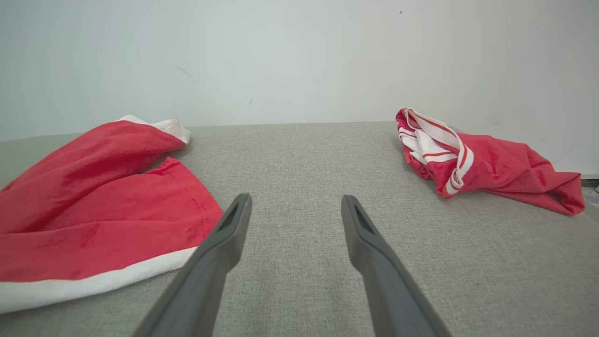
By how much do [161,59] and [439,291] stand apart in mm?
713

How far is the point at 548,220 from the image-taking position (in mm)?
226

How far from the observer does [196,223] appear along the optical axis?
20.2cm

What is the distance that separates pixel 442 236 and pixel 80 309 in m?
0.294

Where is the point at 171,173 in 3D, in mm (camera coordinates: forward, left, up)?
(261, 144, -6)

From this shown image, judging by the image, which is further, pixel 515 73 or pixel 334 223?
pixel 515 73

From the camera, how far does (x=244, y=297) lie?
16.6 centimetres

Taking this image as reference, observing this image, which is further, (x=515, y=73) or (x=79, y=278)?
(x=515, y=73)

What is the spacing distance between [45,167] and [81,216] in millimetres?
70

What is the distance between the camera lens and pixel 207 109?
64.7 centimetres

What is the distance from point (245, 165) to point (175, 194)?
9.0cm

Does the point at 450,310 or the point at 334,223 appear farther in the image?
the point at 334,223

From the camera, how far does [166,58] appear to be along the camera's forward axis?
1.890 feet

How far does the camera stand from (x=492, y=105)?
635 mm

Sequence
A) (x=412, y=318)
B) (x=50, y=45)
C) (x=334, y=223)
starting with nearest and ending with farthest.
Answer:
(x=412, y=318), (x=334, y=223), (x=50, y=45)

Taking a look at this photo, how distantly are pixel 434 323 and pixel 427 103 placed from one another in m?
0.700

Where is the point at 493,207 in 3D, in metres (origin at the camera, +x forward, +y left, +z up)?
(0.239, -0.207, -0.041)

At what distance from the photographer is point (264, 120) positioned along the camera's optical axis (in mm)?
663

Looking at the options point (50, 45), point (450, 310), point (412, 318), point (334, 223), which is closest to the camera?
point (412, 318)

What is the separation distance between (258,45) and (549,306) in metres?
0.636

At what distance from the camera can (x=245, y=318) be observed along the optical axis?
0.156 meters

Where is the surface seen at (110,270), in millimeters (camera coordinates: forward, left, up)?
(172, 144, -78)

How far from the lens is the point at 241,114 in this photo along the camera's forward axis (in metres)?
0.654
